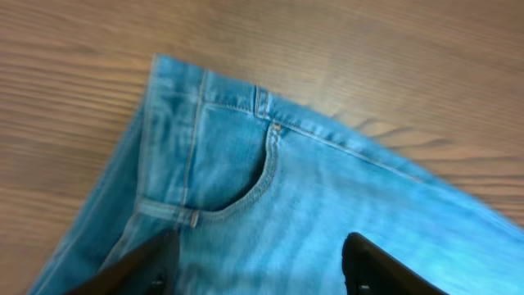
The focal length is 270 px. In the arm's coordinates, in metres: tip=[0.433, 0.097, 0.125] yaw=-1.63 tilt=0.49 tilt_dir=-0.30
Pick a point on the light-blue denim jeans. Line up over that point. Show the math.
Light-blue denim jeans: pixel (239, 170)
Going straight down, the gripper lands at: (241, 191)
Offset right in the picture: about -0.002 m
Offset up in the picture: about 0.017 m
Picture right, in the arm's axes = (cos(yaw), sin(yaw)) = (cos(-1.63), sin(-1.63)) = (-0.059, -0.998)
Picture up, in the arm's axes = (-sin(yaw), cos(yaw)) = (0.998, -0.059)
Move = offset right * picture right + offset up * picture up = -0.002 * (-0.059, -0.998) + 0.017 * (0.998, -0.059) = (0.017, 0.001) m
Goal = tip + move = (0.433, 0.097) + (0.017, 0.001) = (0.450, 0.098) m
Length of the move = sqrt(0.017^2 + 0.001^2) = 0.017 m
Already lined up (within 0.02 m)? 0.017 < 0.02, so yes
